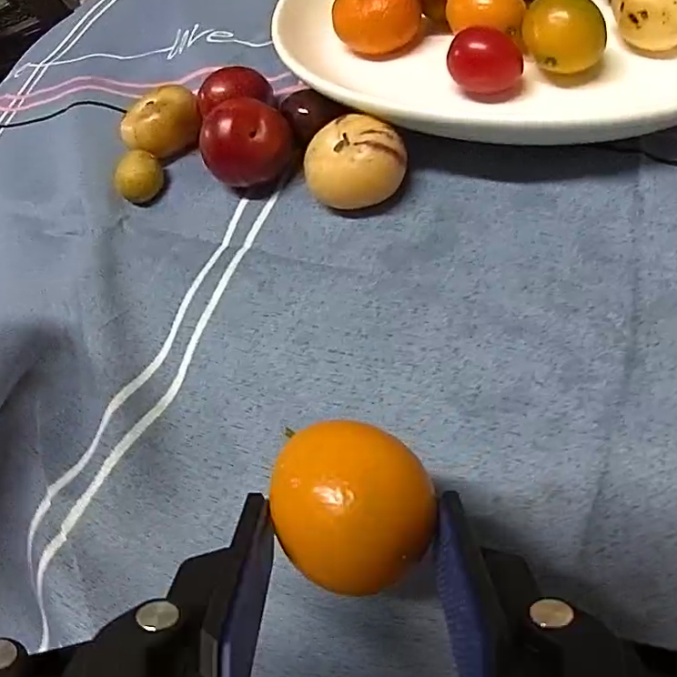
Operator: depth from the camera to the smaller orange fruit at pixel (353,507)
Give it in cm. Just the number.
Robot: 10
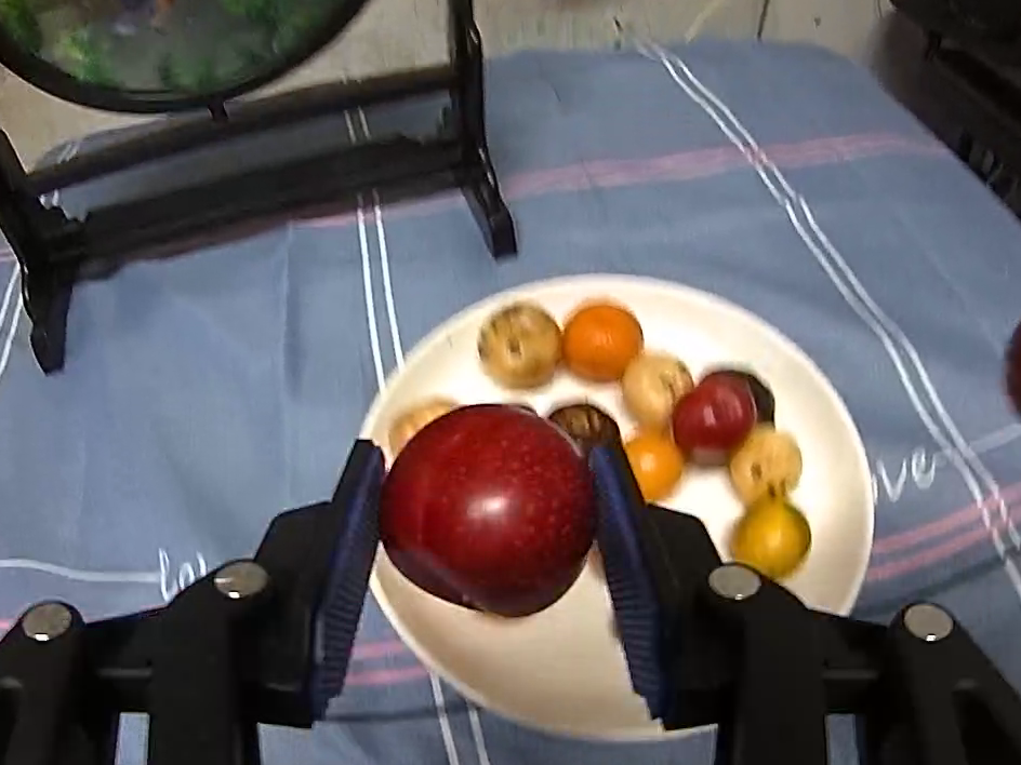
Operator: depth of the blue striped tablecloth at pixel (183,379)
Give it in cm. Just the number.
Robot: 38
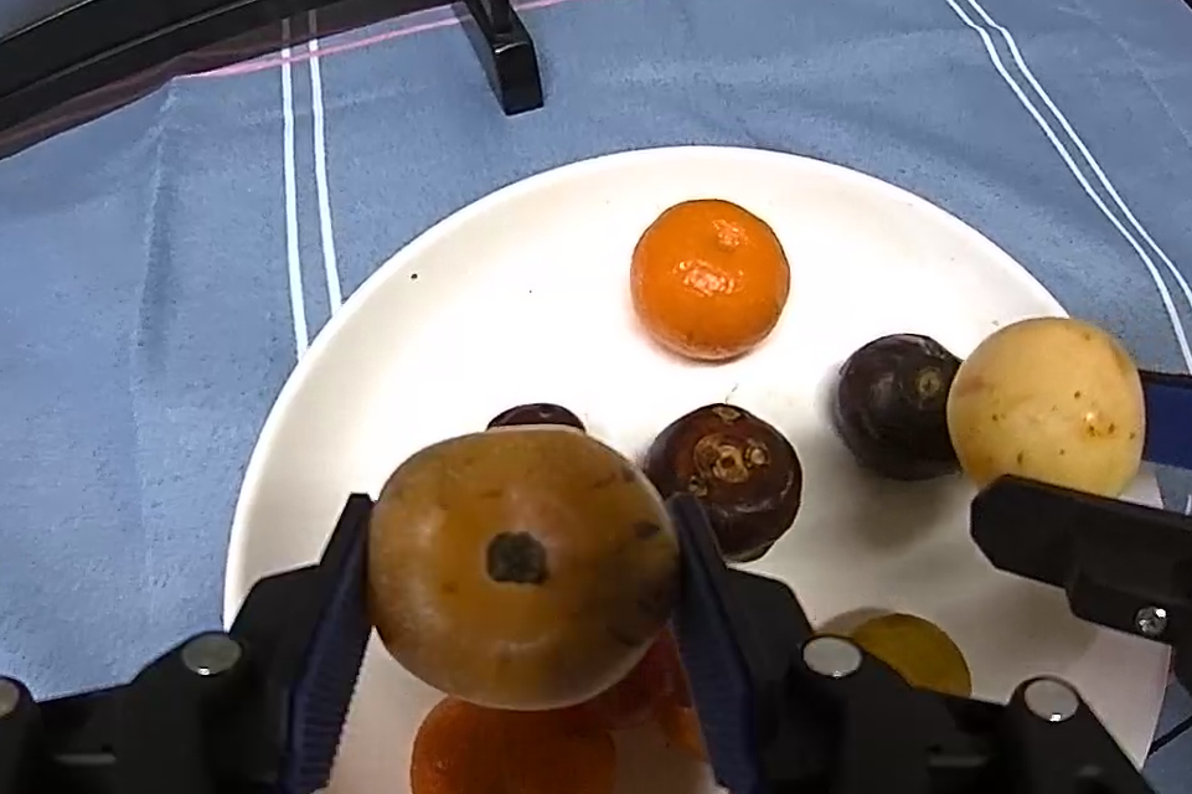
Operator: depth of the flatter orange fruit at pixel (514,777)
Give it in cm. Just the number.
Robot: 13
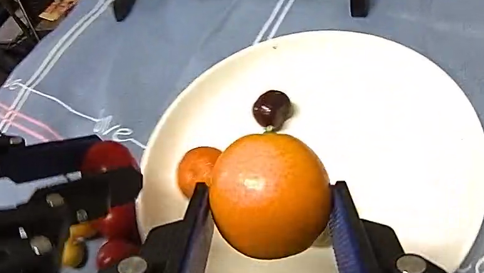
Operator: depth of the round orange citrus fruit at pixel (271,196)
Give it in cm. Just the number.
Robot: 10
